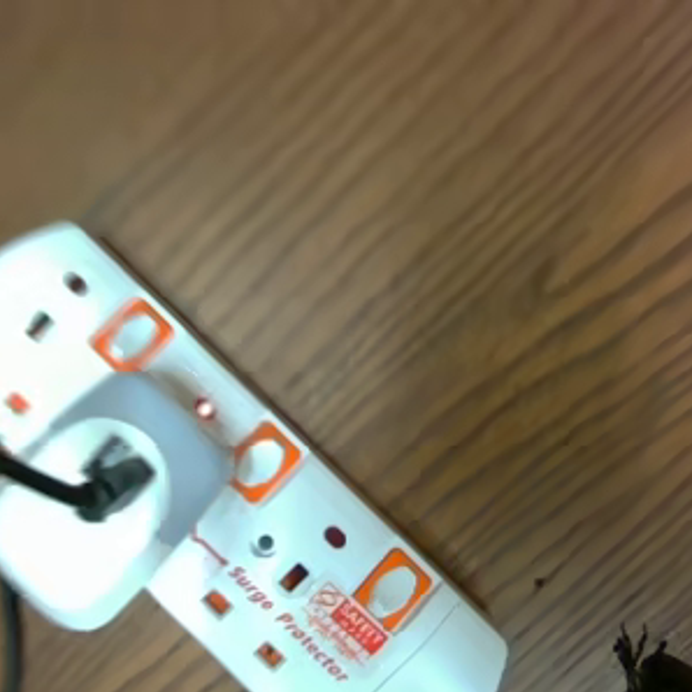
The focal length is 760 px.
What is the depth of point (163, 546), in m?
0.20
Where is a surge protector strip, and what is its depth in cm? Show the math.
Position in the image: (314, 602)
Edge pixels: (187, 628), (339, 477)
Apparent size = √((339 − 187)² + (628 − 477)²) = 214 px
Physical size ≈ 6.5 cm
Distance from the camera = focal length × physical size ÷ apparent size = 760 × 6.5 ÷ 214 = 23.1 cm
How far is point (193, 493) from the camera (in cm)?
19.6
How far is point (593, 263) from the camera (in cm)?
23.4
